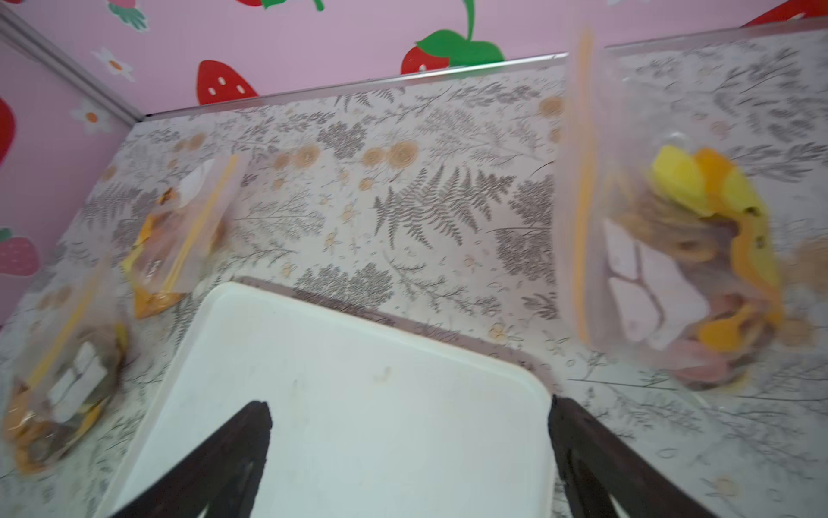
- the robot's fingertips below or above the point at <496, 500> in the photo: above
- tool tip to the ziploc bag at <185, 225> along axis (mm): 222
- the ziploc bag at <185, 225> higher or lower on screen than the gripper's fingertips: higher
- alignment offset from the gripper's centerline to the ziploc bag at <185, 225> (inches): 9.4 to the left, then 0.9 down
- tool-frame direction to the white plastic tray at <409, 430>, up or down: down
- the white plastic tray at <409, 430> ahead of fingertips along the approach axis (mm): 90
